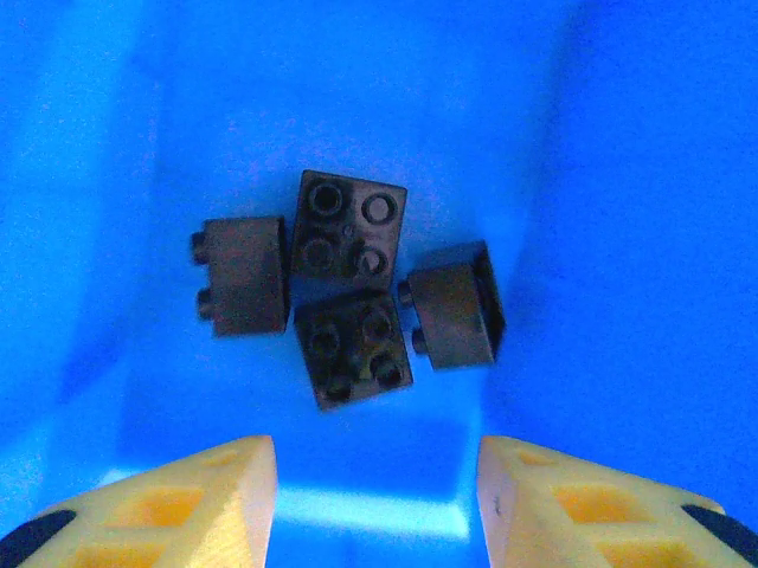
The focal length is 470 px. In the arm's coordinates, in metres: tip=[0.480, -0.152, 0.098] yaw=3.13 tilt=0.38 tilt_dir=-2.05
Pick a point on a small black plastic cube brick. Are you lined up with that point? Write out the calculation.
Small black plastic cube brick: at (348, 334)
Where the gripper would land: (343, 376)
Gap right in the image ≈ 0.002 m
Gap up in the image ≈ 0.014 m
Image right, in the arm's axes = (cos(yaw), sin(yaw)) = (cos(3.13), sin(3.13)) = (-1.000, 0.012)
Image up, in the arm's axes = (-sin(yaw), cos(yaw)) = (-0.012, -1.000)
Move = gap right × image right + gap up × image up = 0.002 × (-1.000, 0.012) + 0.014 × (-0.012, -1.000) = (-0.002, -0.014) m
Target = tip + move = (0.480, -0.152) + (-0.002, -0.014) = (0.478, -0.166) m
Distance to move = √((-0.002)² + (-0.014)²) = 0.014 m
Lined up (within 0.02 m)? 0.014 < 0.02, so yes
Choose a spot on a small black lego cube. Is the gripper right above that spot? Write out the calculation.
Small black lego cube: at (348, 221)
Where the gripper would land: (343, 376)
Gap right in the image ≈ 0.002 m
Gap up in the image ≈ 0.049 m
Image right, in the arm's axes = (cos(yaw), sin(yaw)) = (cos(3.13), sin(3.13)) = (-1.000, 0.012)
Image up, in the arm's axes = (-sin(yaw), cos(yaw)) = (-0.012, -1.000)
Move = gap right × image right + gap up × image up = 0.002 × (-1.000, 0.012) + 0.049 × (-0.012, -1.000) = (-0.003, -0.049) m
Target = tip + move = (0.480, -0.152) + (-0.003, -0.049) = (0.477, -0.201) m
Distance to move = √((-0.003)² + (-0.049)²) = 0.049 m
Lined up (within 0.02 m)? 0.049 ≥ 0.02, so no
